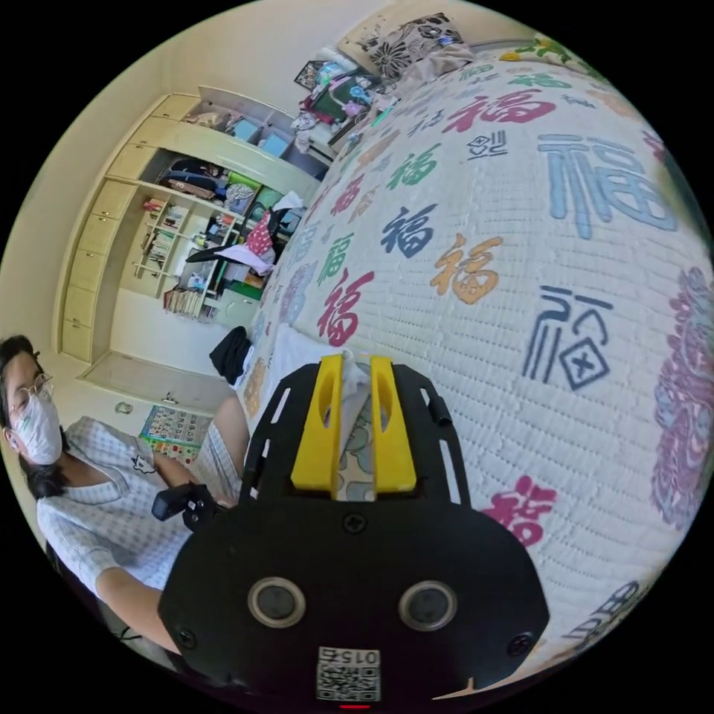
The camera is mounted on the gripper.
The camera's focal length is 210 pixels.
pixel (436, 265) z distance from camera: 0.182 m
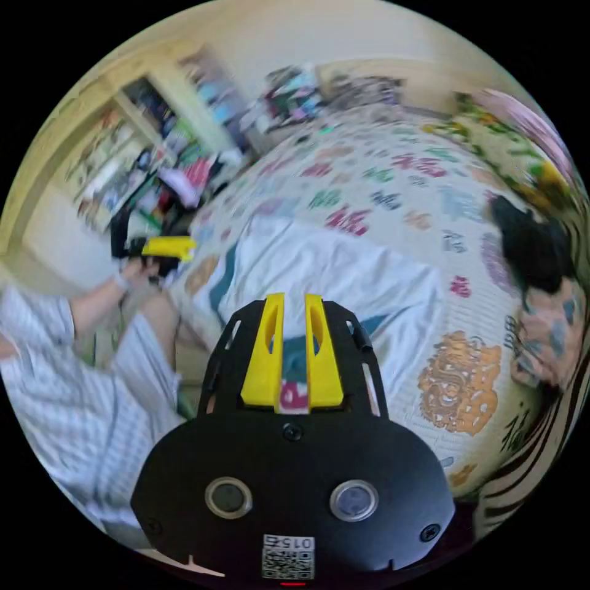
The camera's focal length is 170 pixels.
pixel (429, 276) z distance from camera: 0.280 m
